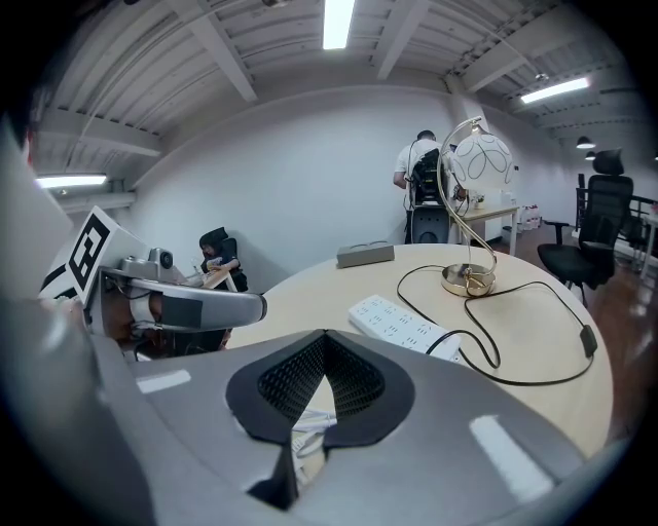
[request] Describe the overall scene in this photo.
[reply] A round, light-coloured table in a large white-walled room holds a lamp with a curved gold stand, a white power strip, a black cord and a flat grey box. Two people are in the background, one by the back wall and one lower down on the left, and an office chair is on the right. Parts of a grey gripper fill the foreground.
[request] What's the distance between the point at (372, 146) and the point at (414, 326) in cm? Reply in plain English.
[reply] Taking depth into account, the point at (372, 146) and the point at (414, 326) are 213.3 centimeters apart.
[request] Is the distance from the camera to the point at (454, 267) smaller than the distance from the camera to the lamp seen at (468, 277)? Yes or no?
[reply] no
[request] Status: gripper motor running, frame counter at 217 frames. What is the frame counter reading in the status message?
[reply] 217 frames
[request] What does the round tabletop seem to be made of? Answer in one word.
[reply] Wood
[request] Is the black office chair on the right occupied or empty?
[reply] It is empty.
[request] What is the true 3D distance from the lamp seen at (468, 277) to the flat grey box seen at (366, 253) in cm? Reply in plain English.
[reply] The distance of the lamp seen at (468, 277) from the flat grey box seen at (366, 253) is about 36.7 centimeters.
